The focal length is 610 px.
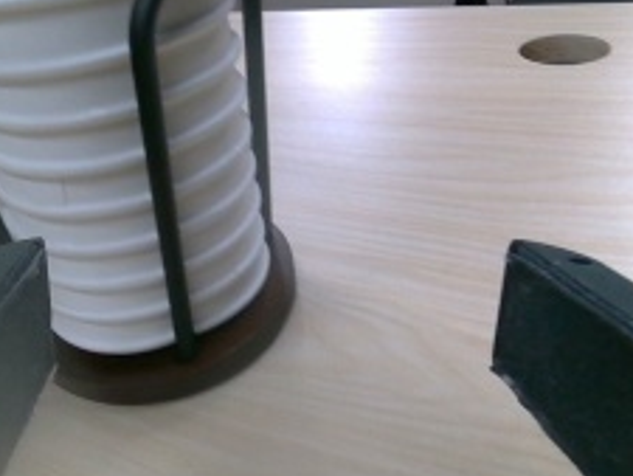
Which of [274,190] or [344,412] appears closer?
[344,412]

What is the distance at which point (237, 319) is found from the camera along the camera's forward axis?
21.1 centimetres

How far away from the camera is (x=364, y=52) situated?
17.06 inches

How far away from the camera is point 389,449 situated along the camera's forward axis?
183mm

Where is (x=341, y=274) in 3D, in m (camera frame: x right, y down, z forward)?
(0.009, 0.014, 0.246)

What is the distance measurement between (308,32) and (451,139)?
206 millimetres

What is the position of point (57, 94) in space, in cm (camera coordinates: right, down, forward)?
(-6.5, -3.6, 14.6)

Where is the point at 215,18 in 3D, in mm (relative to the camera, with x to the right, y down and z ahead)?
(-28, -59, 163)

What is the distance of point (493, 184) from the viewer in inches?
11.29

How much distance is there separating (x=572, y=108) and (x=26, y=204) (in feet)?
0.91

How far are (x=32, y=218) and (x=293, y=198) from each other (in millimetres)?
143

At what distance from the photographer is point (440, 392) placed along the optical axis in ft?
0.65

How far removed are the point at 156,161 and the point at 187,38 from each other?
33 millimetres

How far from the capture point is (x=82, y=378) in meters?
0.20

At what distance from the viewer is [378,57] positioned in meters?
0.42

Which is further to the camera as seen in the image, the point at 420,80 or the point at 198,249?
the point at 420,80

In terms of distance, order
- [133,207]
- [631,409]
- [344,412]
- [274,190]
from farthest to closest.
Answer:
[274,190] → [344,412] → [133,207] → [631,409]

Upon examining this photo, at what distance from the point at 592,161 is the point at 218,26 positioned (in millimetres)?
198

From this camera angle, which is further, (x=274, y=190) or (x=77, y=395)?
(x=274, y=190)

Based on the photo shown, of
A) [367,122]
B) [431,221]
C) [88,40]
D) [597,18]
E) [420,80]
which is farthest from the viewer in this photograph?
[597,18]

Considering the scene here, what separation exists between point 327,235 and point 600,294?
186 mm

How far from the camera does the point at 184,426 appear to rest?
7.58 inches

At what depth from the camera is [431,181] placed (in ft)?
0.97
